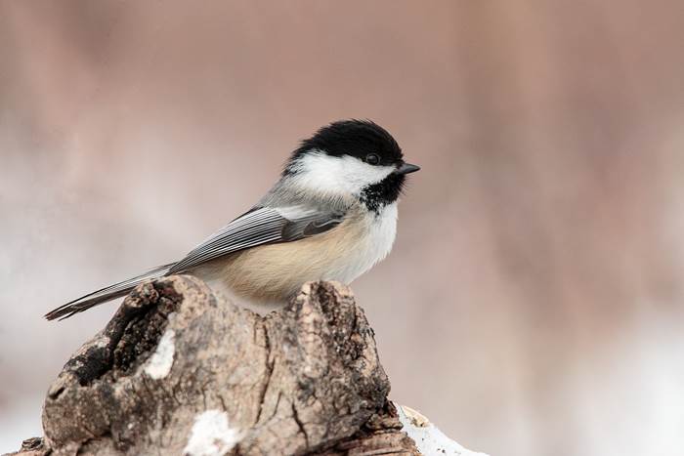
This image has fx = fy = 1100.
- real length of the black-capped chickadee?
- Roughly 122 mm.
- Depth to the black-capped chickadee, please.
- Roughly 346 mm.
